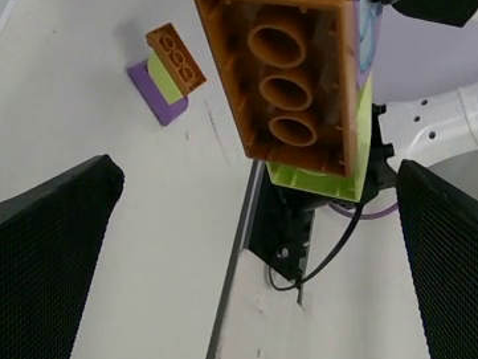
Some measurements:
**Question:** Judging by depth from the camera, is the orange-brown lego at 280,24 closer or farther than the lime green lego at 159,73? Format: JSON
**Answer:** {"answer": "closer"}

**Question:** to bring the orange-brown lego at 280,24 to the purple lego at 164,110, closer to camera or farther from camera? Format: JSON
**Answer:** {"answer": "farther"}

**Question:** In image coordinates, is the purple lego at 164,110 located right or left of the orange-brown lego at 280,24? Format: JSON
**Answer:** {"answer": "left"}

**Question:** To get to the lime green lego at 159,73, must the orange-brown lego at 280,24 move right or left in the picture? Format: JSON
**Answer:** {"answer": "left"}

**Question:** Looking at the picture, is the orange-brown lego at 280,24 down or up from the purple lego at 164,110? Just say which. Format: JSON
**Answer:** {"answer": "up"}

